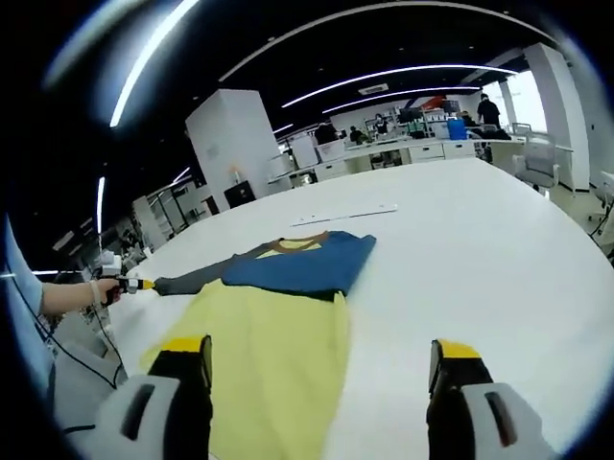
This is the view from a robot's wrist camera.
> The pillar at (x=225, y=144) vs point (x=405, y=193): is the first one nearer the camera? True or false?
false
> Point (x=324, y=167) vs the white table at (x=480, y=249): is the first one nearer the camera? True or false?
false
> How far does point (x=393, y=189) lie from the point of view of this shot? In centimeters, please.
59.4
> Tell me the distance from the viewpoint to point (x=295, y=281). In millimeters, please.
310
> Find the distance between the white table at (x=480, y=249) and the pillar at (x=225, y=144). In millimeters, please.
3112
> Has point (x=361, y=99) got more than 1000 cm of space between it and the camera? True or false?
false
